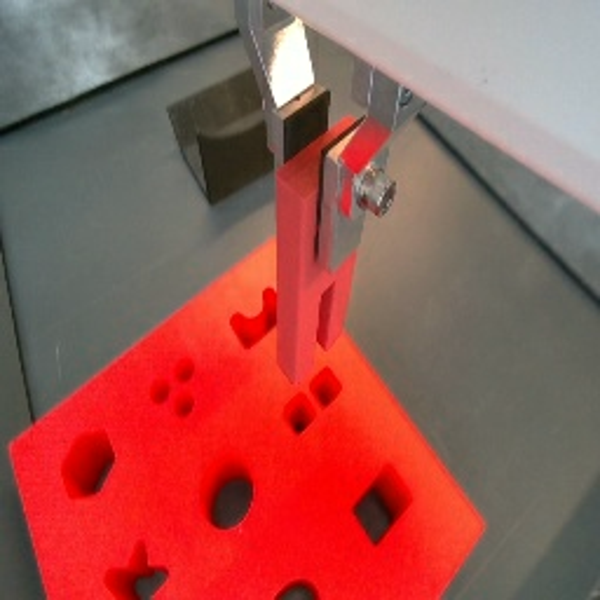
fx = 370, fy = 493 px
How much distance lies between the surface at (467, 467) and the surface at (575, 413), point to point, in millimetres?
Straight line: 110 millimetres.
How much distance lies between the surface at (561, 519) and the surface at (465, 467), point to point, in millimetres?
Straight line: 73 millimetres.
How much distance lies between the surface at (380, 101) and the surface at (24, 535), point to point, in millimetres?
Straight line: 308 millimetres.
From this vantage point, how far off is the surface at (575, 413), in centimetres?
It's 31.6 centimetres away.
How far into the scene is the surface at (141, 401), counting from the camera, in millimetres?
264 millimetres or so.
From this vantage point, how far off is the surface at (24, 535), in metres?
Close to 0.254 metres.
